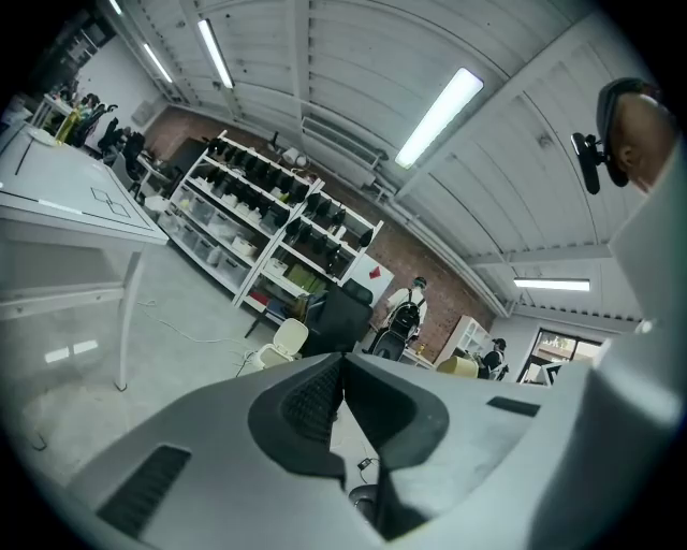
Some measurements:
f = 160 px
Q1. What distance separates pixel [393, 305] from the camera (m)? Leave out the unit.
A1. 2.03

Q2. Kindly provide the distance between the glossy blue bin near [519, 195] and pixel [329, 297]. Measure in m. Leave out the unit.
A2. No glossy blue bin in view.

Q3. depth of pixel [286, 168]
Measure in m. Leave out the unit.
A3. 2.17

